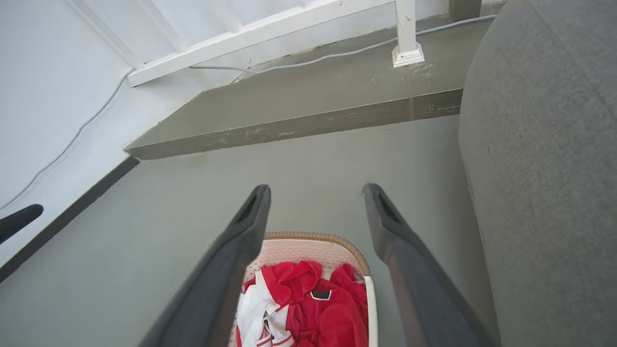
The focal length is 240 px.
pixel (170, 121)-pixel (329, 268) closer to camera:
Pixel (329, 268).
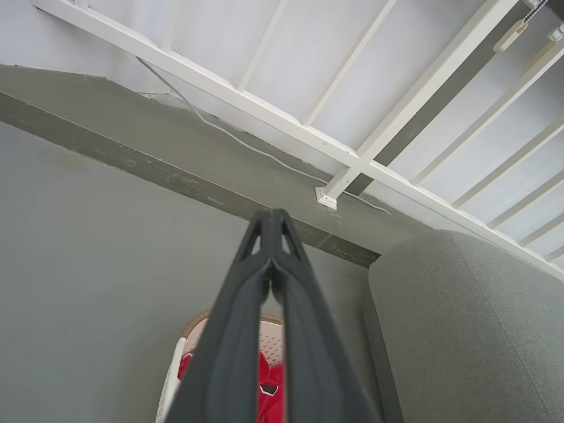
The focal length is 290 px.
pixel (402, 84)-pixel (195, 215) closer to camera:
Pixel (195, 215).
